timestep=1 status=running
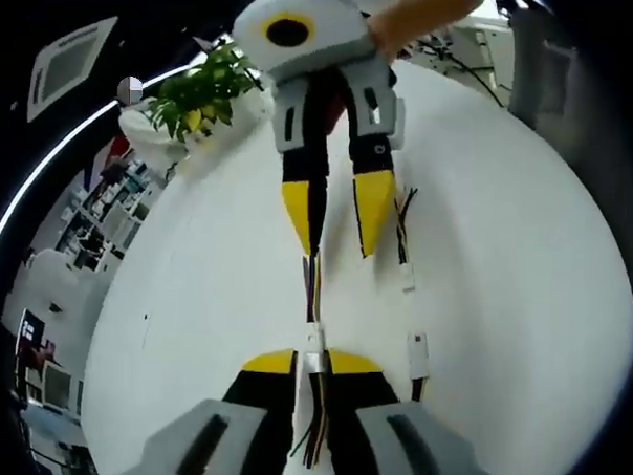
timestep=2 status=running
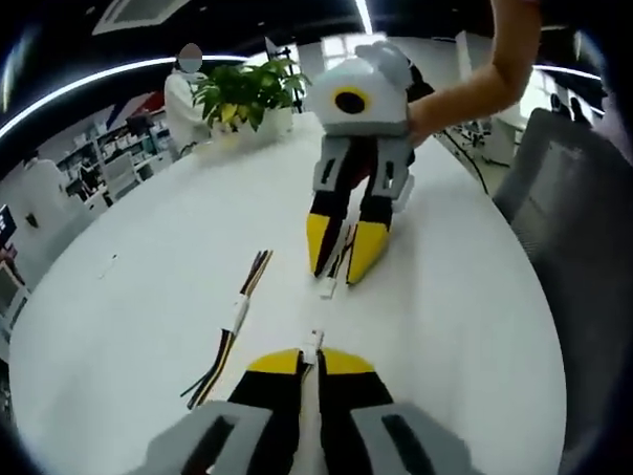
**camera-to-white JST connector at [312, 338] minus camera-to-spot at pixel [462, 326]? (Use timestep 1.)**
approximately 0.037 m

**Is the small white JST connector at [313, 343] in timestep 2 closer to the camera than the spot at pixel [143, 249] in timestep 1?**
yes

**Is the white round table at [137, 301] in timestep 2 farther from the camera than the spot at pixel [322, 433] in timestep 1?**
yes

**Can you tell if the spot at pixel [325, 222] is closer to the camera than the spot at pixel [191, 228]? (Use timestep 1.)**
yes

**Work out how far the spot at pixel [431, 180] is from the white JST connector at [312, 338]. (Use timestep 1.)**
approximately 0.165 m

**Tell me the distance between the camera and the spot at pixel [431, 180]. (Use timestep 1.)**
approximately 0.178 m

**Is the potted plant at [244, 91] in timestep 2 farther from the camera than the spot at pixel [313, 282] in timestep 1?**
yes

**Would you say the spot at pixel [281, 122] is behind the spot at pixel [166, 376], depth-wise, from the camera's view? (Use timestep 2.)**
yes

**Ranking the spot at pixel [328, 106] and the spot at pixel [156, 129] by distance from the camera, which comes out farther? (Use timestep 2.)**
the spot at pixel [156, 129]

